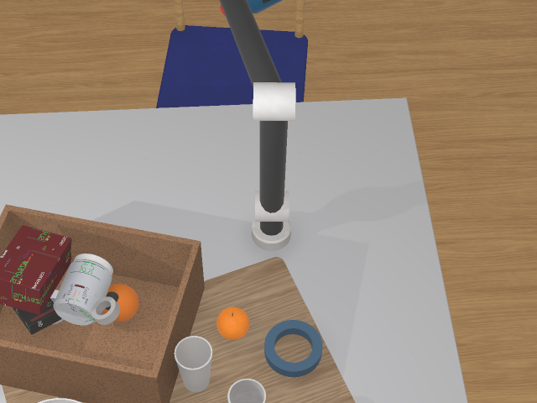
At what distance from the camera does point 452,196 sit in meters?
3.31

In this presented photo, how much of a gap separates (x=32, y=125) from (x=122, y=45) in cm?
150.1

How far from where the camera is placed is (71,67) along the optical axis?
144.00 inches

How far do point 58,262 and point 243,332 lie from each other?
1.261 feet

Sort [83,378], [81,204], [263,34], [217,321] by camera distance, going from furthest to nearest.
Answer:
1. [263,34]
2. [81,204]
3. [217,321]
4. [83,378]

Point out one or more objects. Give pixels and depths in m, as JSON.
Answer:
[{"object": "jar", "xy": [83, 288], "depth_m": 1.851}]

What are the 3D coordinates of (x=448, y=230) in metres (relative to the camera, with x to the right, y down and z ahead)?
(0.594, 0.096, 3.219)

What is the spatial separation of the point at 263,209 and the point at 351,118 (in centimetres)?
43.7

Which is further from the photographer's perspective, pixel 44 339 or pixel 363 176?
pixel 363 176

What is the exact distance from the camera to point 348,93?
358.8cm

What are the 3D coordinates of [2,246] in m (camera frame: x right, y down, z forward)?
(-0.526, 0.089, 1.924)

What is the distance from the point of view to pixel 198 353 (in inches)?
73.31

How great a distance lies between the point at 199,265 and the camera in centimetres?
191.8

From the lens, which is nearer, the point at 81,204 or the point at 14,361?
the point at 14,361

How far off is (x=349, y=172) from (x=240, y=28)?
0.57 m

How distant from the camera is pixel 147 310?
1.99 metres

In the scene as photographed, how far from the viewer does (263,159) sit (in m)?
1.79

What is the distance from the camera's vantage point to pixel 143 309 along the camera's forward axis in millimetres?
1986
